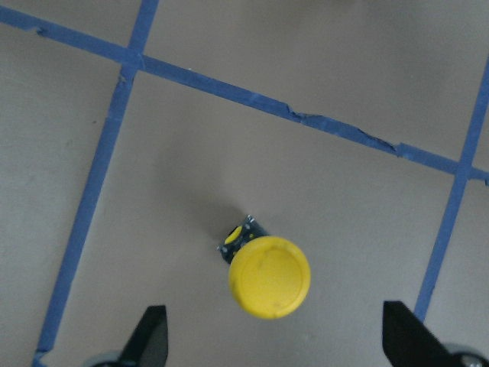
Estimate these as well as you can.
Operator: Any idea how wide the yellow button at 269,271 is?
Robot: 1.6 inches
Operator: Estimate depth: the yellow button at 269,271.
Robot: 6.6 inches
